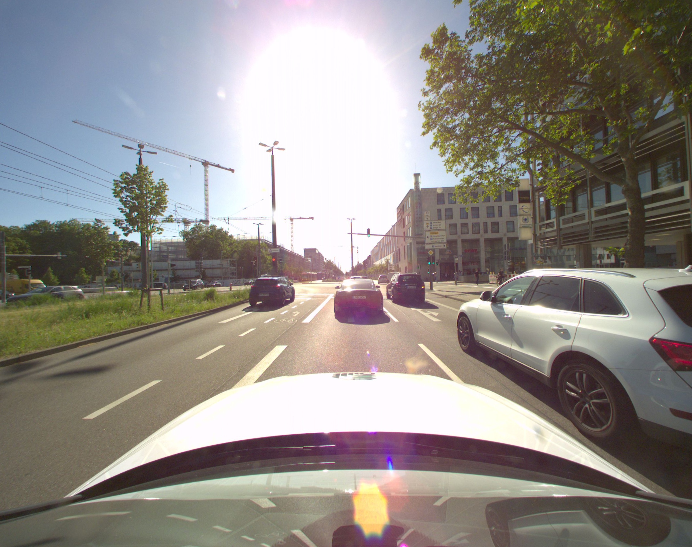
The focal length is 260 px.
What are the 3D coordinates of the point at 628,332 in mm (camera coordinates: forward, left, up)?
(2118, -2336, -483)

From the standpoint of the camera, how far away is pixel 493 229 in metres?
58.5

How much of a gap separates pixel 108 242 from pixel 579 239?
1376 inches

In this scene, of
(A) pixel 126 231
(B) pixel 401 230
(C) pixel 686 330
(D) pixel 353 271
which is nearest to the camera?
(C) pixel 686 330

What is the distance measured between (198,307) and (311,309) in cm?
498

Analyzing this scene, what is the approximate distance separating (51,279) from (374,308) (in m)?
93.7

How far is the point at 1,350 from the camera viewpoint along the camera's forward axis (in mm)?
5231

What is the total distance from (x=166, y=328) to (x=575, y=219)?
25379 millimetres

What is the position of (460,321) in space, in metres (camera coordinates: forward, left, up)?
(5.54, -2.46, -1.01)

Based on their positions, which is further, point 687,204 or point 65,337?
point 687,204

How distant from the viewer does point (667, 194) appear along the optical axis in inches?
526

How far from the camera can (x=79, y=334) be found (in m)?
6.55

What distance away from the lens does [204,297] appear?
14.2m

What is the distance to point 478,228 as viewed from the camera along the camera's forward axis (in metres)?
58.7

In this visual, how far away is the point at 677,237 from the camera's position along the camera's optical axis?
1684cm

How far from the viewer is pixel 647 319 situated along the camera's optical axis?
2.06 metres

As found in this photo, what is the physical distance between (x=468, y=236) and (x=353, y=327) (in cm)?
5879

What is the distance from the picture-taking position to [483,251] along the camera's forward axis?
5848 cm

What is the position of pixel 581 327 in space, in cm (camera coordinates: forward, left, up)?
(251, -231, -52)

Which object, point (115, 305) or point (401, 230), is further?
point (401, 230)

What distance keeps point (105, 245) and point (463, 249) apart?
205 feet

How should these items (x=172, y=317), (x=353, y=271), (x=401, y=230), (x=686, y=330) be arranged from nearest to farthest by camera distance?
(x=686, y=330) < (x=172, y=317) < (x=353, y=271) < (x=401, y=230)

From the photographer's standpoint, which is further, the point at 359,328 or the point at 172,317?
the point at 172,317
